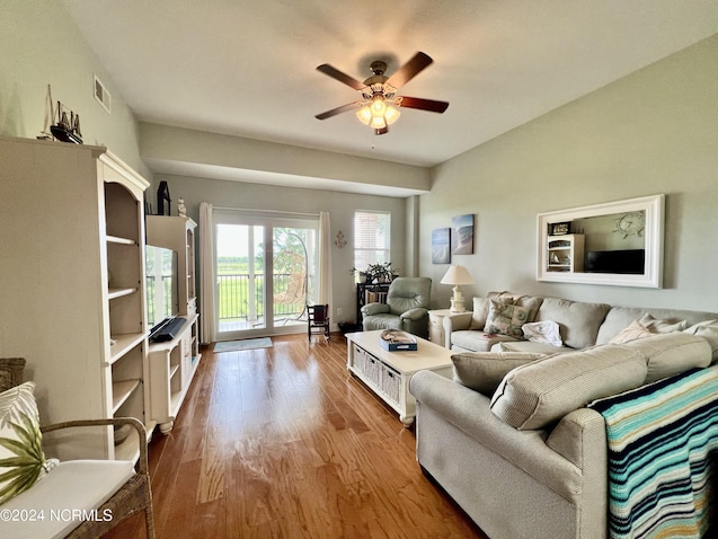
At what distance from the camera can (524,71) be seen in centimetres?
249

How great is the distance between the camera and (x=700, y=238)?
2.23 metres

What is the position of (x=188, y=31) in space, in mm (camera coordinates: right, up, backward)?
(-1195, 1674, -2049)

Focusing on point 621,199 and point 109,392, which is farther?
point 621,199

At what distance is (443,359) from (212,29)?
3.04m

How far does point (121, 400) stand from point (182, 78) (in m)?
2.62

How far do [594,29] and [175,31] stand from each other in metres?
2.93

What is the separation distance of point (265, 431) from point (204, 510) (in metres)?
0.70

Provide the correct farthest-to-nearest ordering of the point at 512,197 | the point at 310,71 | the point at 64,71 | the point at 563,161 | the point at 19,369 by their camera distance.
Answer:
1. the point at 512,197
2. the point at 563,161
3. the point at 310,71
4. the point at 64,71
5. the point at 19,369

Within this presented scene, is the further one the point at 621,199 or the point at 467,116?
the point at 467,116

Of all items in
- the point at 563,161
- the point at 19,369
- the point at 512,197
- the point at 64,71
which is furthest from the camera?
the point at 512,197

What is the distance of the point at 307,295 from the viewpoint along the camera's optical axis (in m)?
5.17

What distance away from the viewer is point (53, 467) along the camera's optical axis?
3.65 ft

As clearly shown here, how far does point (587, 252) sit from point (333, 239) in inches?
142

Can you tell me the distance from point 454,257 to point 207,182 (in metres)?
4.01

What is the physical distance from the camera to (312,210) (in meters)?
5.08

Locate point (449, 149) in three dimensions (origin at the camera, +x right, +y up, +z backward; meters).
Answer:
(1.35, 1.79, -4.33)

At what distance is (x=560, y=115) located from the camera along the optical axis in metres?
3.12

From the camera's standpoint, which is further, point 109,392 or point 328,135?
point 328,135

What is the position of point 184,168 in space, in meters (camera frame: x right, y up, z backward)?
(-2.33, 1.35, -3.90)

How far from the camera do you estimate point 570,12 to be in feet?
6.17

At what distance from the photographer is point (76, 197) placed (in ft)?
4.28

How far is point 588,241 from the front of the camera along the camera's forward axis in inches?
116
